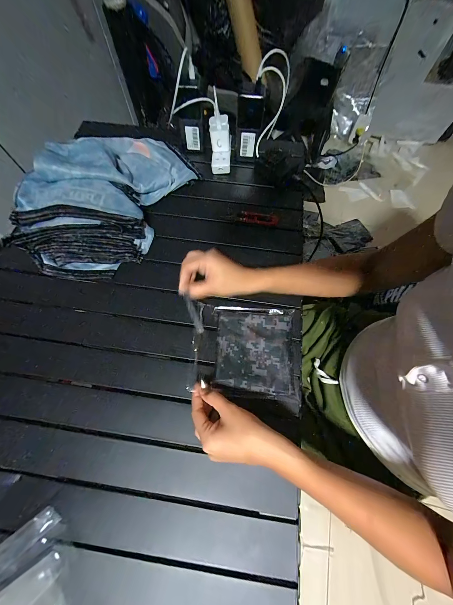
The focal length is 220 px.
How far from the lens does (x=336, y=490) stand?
0.236 meters

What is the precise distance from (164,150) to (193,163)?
2.73 inches

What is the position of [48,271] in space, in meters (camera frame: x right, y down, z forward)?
(-0.326, -0.057, 0.408)

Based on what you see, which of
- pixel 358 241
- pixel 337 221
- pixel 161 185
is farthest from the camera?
pixel 337 221

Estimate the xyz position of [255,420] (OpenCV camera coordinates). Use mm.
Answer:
(34, 141, 266)

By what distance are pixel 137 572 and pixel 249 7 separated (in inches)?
48.14

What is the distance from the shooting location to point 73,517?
281 mm

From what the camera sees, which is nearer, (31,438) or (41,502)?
(41,502)

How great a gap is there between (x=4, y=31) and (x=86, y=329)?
70.4cm

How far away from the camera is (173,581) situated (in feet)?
0.850

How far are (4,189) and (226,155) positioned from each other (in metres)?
0.572

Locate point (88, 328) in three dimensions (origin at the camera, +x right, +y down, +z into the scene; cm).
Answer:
(-23.5, 4.4, 37.8)

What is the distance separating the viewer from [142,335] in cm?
37.4

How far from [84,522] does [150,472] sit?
0.091 metres

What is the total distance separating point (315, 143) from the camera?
123.1 centimetres

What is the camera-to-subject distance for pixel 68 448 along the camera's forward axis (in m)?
0.312

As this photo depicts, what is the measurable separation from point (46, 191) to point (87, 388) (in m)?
0.344

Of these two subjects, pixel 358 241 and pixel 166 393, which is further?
pixel 358 241

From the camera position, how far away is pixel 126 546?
10.66 inches

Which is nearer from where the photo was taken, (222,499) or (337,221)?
(222,499)

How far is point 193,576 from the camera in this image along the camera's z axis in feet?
0.857

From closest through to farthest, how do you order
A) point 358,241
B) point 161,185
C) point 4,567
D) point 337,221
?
point 4,567, point 161,185, point 358,241, point 337,221

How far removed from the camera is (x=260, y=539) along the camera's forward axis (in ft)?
0.907
